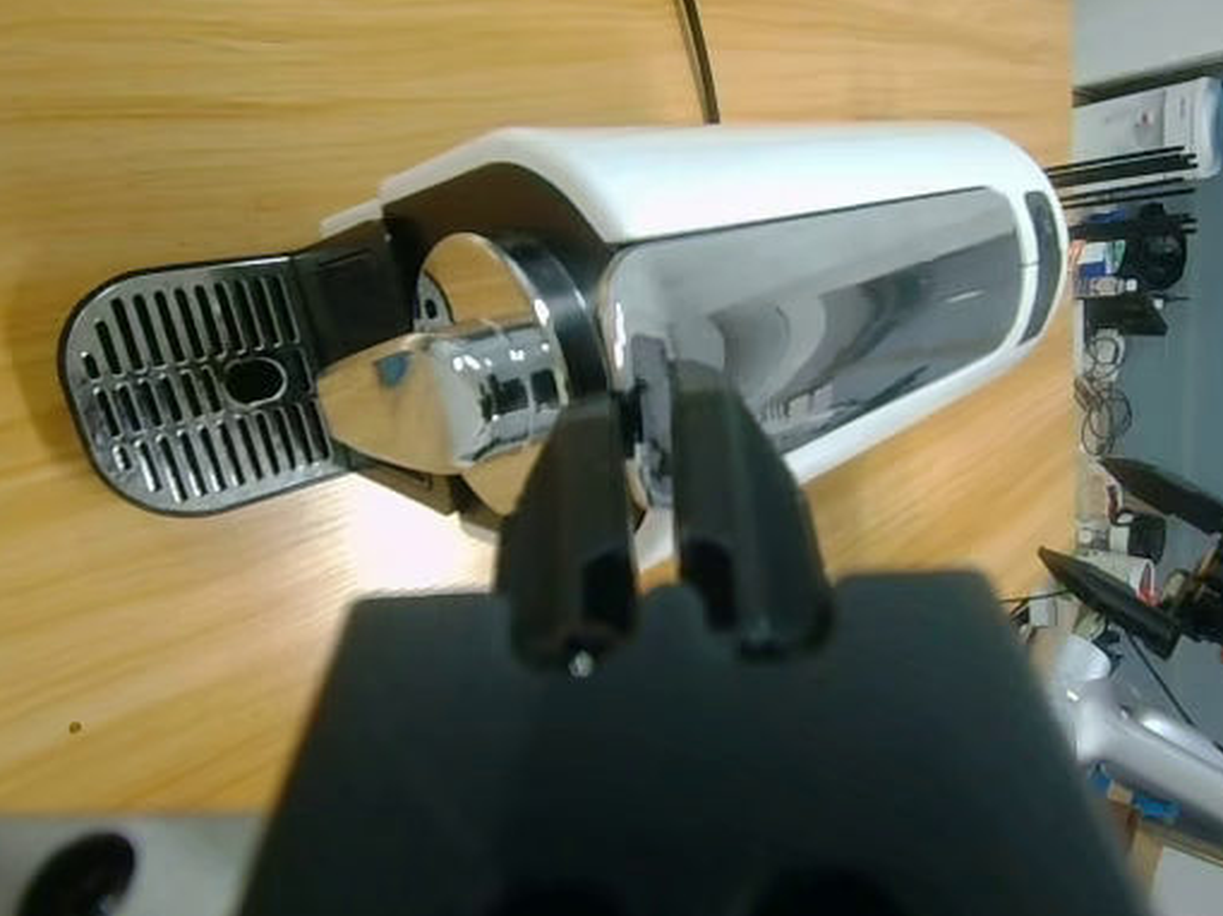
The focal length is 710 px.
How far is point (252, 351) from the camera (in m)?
0.252
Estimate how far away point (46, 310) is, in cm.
23.2
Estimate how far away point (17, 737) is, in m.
0.236
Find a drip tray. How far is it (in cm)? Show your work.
Pixel: (185, 363)
Opposite edges: (164, 270), (227, 506)
Apparent size = √((227 − 164)² + (506 − 270)²) = 244 px
Physical size ≈ 8.2 cm
Depth = focal length × physical size ÷ apparent size = 710 × 8.2 ÷ 244 = 23.9 cm
